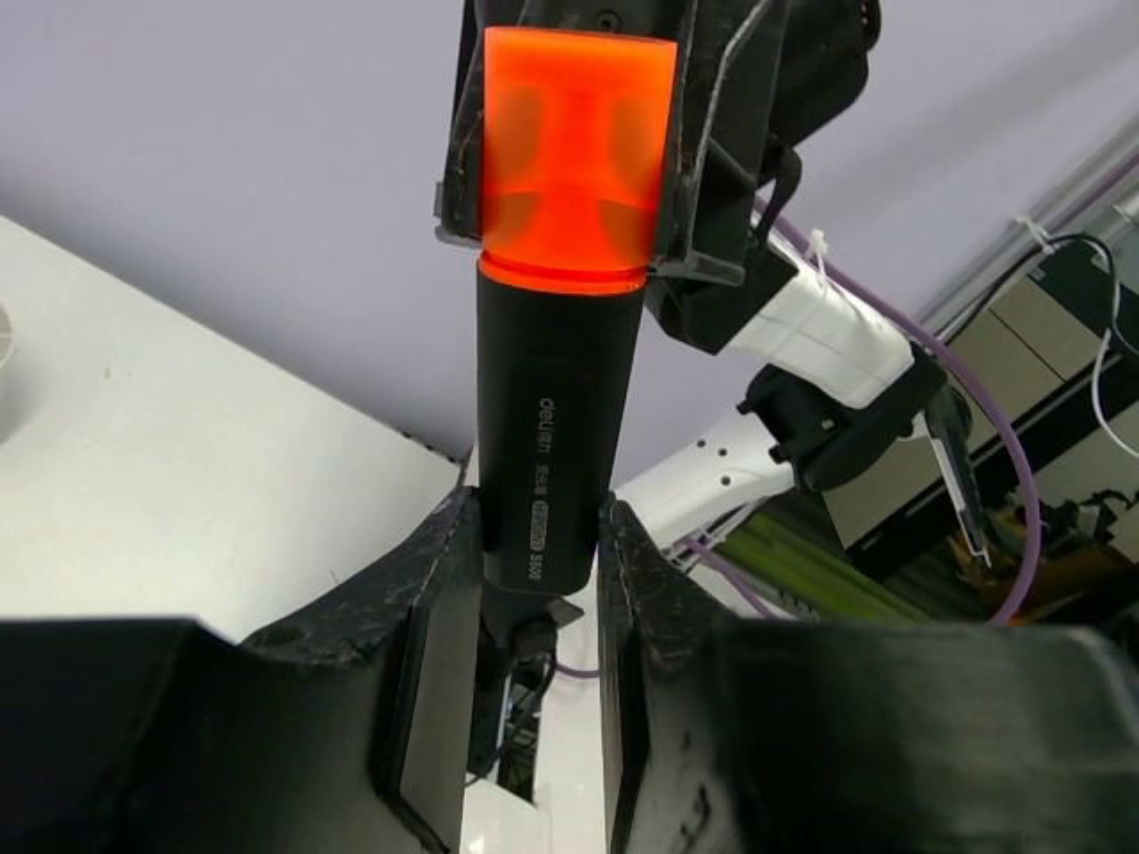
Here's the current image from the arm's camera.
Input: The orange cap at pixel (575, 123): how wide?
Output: 2.6 centimeters
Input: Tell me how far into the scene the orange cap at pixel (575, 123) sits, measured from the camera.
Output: 9.5 centimeters
